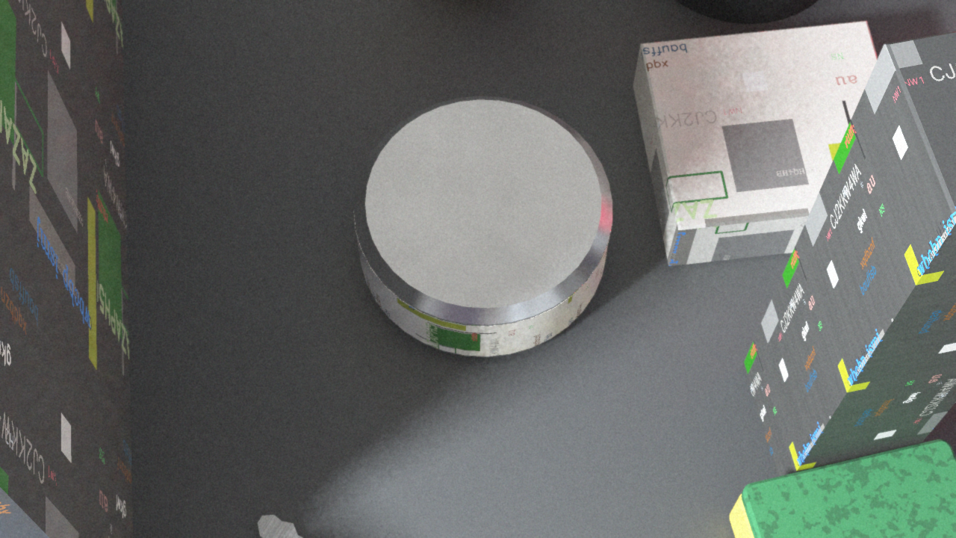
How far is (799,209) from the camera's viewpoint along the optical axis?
1.585ft

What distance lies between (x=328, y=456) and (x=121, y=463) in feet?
0.21

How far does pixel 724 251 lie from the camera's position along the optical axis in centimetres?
50.0

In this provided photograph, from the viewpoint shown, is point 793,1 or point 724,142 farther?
point 793,1

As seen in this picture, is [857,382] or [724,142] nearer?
[857,382]

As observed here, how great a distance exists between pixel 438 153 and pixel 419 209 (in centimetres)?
2.2

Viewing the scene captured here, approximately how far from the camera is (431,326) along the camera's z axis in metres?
0.47

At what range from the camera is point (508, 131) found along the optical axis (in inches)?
19.23

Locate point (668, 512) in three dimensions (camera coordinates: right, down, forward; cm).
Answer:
(6.1, 7.8, 46.8)

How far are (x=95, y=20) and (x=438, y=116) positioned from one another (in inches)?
4.76

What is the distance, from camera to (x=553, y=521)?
46.7 centimetres

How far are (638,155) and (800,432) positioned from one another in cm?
13.1

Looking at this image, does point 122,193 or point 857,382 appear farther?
point 122,193

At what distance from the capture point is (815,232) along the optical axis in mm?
389

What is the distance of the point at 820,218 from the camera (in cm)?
38.4

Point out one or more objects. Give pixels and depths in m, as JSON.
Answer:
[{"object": "box", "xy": [746, 133], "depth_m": 0.496}]

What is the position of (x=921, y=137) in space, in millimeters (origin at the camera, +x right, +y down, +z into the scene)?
(94, -28, 310)

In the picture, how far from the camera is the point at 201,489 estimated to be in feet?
1.55
